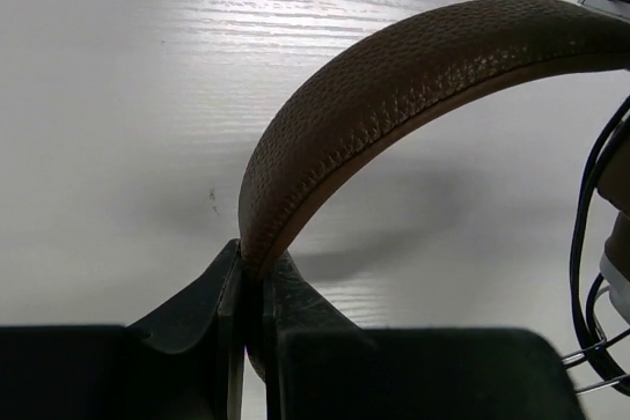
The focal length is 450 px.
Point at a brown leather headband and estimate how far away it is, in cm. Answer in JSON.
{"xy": [447, 57], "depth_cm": 9.2}
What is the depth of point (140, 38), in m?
0.198
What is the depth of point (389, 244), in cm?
23.9
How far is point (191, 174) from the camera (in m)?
0.210
